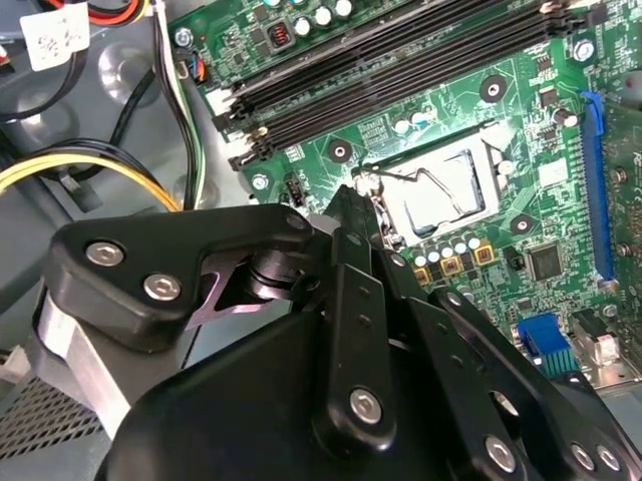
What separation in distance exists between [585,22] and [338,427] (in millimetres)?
177

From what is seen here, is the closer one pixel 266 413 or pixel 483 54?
pixel 266 413

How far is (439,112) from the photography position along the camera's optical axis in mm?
188

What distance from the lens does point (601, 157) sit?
0.185 m

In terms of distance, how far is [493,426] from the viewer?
0.072 m

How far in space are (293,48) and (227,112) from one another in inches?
1.60

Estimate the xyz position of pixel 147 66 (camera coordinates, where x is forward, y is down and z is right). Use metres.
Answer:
(0.191, -0.083, -0.084)

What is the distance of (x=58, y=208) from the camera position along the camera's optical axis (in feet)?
0.752

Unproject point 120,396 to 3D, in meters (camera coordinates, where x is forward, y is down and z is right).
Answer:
(0.065, 0.026, -0.033)

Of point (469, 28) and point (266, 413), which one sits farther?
point (469, 28)

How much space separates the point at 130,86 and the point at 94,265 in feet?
0.522

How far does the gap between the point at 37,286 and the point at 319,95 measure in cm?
17.0

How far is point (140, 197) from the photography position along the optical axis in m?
0.226

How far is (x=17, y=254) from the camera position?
191 millimetres

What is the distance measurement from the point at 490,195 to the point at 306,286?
13.4 centimetres

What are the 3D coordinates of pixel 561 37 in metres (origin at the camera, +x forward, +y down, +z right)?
(0.159, -0.082, 0.098)

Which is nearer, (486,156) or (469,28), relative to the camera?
(469,28)

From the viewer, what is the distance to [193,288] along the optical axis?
0.251ft

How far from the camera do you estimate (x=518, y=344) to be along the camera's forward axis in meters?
0.254

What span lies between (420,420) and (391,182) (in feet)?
0.467

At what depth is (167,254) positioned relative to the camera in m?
0.081

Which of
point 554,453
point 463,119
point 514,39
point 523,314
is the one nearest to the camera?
point 554,453

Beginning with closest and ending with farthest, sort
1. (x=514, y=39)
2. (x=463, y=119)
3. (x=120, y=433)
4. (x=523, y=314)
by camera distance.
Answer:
(x=120, y=433) → (x=514, y=39) → (x=463, y=119) → (x=523, y=314)
